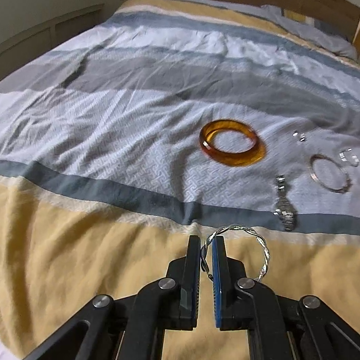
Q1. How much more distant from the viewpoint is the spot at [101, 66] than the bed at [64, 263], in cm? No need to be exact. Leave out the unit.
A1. 24

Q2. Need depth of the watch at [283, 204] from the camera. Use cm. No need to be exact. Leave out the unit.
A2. 20

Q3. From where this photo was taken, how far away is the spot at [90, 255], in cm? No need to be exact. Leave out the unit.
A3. 16

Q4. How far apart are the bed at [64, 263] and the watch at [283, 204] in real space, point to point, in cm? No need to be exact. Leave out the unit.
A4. 22

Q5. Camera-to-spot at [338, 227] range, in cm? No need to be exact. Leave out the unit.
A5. 18

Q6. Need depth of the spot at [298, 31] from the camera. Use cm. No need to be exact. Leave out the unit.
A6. 98

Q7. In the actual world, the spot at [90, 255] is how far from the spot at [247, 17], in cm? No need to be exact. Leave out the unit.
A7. 139

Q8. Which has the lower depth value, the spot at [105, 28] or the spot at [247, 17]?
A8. spot at [105, 28]

